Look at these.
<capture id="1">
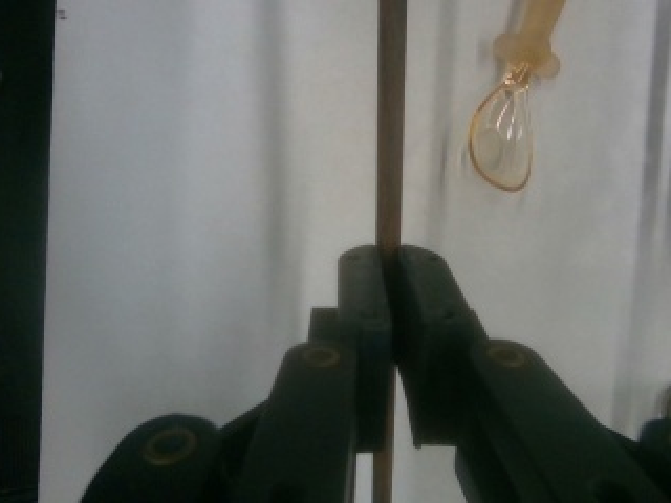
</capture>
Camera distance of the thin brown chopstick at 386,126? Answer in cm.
8.5 centimeters

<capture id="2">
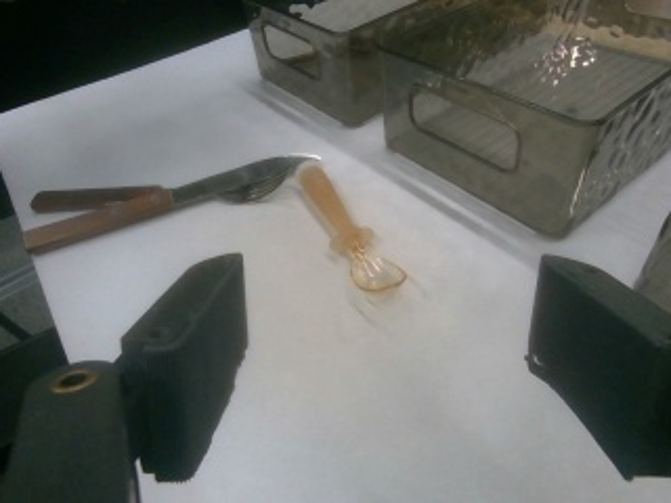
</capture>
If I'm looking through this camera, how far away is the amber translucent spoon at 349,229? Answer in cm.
27.6 centimeters

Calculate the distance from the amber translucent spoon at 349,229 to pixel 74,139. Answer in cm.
29.0 centimeters

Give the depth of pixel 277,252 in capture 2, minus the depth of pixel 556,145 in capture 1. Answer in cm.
10.3 centimeters

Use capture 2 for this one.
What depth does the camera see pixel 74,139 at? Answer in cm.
41.1 centimeters

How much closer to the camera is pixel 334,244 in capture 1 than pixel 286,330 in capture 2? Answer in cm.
7.2 centimeters

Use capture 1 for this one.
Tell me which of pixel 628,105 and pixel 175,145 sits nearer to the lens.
Pixel 175,145

